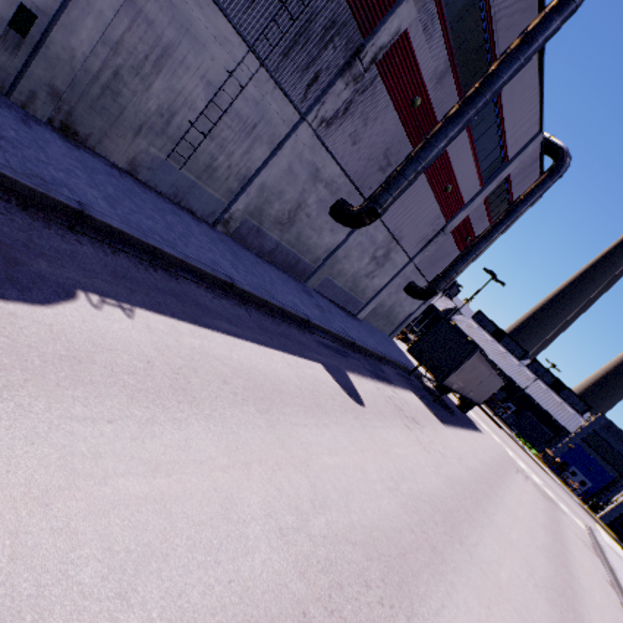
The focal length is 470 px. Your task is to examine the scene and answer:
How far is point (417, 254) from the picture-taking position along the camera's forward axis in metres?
30.9

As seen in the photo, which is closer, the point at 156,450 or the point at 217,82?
the point at 156,450

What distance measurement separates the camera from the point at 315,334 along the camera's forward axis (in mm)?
17510

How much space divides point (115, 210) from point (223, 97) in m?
6.29

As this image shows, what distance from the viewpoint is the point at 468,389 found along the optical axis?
104 feet

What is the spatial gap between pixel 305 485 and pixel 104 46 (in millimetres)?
11059

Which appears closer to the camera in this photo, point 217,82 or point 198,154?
point 217,82

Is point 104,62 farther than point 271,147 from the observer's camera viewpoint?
No

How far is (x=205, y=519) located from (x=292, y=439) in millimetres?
3551

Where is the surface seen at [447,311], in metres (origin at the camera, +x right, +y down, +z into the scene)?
(21.73, 0.35, 79.76)

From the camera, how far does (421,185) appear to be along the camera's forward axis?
25446 millimetres

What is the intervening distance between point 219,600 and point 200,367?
13.5 ft

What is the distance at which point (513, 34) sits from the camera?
70.8 ft

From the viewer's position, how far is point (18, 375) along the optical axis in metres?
4.28

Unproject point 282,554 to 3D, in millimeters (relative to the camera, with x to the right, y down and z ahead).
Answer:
(-358, 2872, 5322)

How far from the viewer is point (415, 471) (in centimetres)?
1296

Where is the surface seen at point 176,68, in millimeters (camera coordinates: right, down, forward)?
(-3690, -6497, 12756)

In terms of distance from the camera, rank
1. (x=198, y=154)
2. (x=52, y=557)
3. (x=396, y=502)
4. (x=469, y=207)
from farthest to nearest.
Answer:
1. (x=469, y=207)
2. (x=198, y=154)
3. (x=396, y=502)
4. (x=52, y=557)

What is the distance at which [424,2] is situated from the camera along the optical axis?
16.7m

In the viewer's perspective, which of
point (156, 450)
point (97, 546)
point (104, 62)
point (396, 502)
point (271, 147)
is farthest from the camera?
point (271, 147)

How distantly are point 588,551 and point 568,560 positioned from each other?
10.1 meters

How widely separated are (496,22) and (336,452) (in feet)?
62.4

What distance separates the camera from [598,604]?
58.6ft
